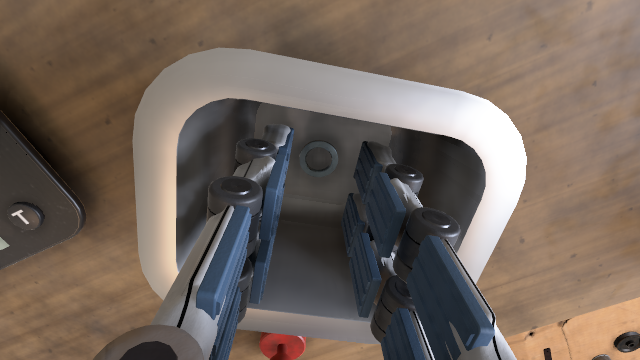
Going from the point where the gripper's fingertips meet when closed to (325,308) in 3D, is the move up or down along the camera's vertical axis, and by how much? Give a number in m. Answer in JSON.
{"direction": "down", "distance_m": 0.050}

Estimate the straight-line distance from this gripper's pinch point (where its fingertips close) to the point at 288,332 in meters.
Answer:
0.06

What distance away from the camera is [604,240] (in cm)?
23.5

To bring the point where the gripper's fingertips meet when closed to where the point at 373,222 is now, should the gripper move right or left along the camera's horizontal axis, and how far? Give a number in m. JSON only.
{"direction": "right", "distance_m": 0.019}

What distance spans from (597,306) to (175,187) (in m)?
0.32

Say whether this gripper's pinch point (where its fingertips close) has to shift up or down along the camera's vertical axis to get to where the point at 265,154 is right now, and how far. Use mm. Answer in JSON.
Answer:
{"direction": "up", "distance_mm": 18}

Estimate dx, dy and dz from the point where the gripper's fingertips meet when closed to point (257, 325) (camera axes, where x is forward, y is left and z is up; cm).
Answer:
(0.3, 2.8, -5.7)

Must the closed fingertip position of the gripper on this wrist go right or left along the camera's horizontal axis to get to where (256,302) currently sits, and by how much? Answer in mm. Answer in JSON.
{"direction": "left", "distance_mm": 22}

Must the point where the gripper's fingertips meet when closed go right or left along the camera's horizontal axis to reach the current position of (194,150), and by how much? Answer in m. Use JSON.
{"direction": "left", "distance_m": 0.048}

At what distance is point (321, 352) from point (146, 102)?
24.6 cm

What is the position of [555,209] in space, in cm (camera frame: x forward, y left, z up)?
(22.3, -15.5, -1.9)

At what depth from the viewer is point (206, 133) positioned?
141mm

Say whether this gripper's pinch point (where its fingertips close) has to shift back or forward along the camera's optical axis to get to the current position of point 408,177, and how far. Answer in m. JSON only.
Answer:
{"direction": "back", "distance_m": 0.023}

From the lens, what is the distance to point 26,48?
0.17m

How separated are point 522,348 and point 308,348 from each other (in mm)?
1340

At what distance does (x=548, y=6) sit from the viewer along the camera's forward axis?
170 mm

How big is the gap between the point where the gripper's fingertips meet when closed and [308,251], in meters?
0.05

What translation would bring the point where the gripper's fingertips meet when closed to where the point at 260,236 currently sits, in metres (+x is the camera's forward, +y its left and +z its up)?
(-0.042, 0.019, -0.009)

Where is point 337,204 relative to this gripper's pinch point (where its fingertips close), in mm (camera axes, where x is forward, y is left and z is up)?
(66, -11, -7)

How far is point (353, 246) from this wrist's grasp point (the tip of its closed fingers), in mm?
26
